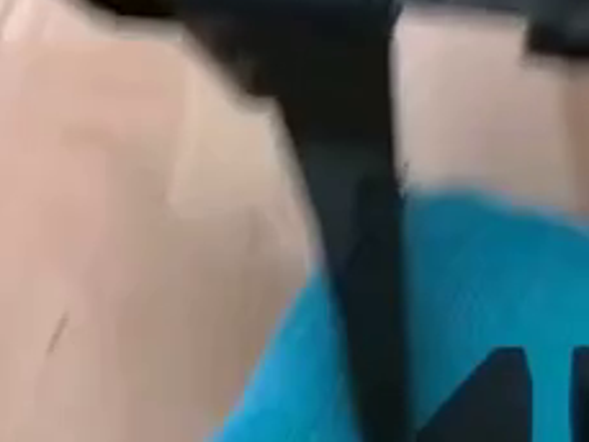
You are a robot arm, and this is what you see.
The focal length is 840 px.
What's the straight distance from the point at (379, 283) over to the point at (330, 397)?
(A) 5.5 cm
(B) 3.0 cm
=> (B) 3.0 cm
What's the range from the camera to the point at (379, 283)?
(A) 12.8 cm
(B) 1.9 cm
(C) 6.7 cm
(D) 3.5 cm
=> (A) 12.8 cm
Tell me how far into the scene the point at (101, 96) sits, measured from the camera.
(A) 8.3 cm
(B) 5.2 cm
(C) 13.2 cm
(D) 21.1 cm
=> (D) 21.1 cm
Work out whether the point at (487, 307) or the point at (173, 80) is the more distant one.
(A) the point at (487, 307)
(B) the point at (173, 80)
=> (B) the point at (173, 80)
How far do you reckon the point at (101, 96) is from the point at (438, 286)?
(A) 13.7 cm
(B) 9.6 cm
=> (B) 9.6 cm
